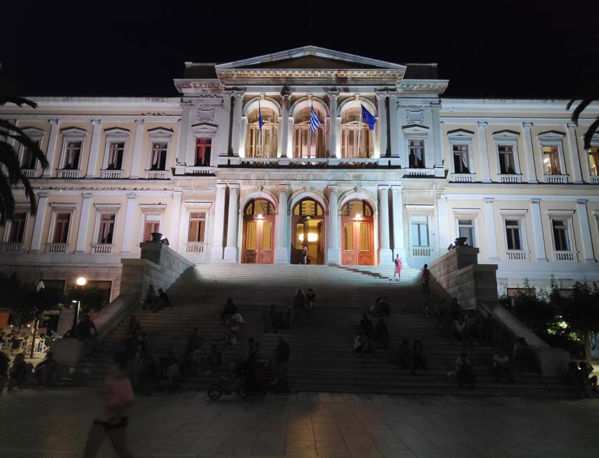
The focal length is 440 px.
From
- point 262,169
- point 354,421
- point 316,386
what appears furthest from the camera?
point 262,169

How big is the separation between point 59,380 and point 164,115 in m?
22.7

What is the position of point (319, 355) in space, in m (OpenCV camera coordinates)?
(0.64, 4.09, 14.18)

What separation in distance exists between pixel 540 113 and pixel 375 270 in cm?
1759

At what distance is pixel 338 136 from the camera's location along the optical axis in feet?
95.7

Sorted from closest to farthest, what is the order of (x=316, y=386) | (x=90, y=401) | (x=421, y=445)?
1. (x=421, y=445)
2. (x=90, y=401)
3. (x=316, y=386)

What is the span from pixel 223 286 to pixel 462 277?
11.1 m

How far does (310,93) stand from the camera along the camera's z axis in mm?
29984

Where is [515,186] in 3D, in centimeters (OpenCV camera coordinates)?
(1444, -285, 2928)

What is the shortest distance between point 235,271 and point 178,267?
3002mm

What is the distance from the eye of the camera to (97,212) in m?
29.6

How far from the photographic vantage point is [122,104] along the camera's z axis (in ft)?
103

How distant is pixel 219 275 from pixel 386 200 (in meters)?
11.4

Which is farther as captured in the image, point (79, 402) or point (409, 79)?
point (409, 79)

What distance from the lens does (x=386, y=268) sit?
25.0 m

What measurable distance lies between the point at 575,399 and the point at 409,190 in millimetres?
18543

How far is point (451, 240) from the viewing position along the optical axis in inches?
1125

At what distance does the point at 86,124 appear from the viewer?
31328 millimetres

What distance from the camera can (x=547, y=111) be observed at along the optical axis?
30.7 m

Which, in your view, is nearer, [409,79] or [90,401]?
[90,401]

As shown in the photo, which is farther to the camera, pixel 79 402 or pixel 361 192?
pixel 361 192

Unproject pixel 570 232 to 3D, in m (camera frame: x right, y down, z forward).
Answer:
(17.76, 0.23, 28.69)

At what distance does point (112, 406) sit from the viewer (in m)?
5.07
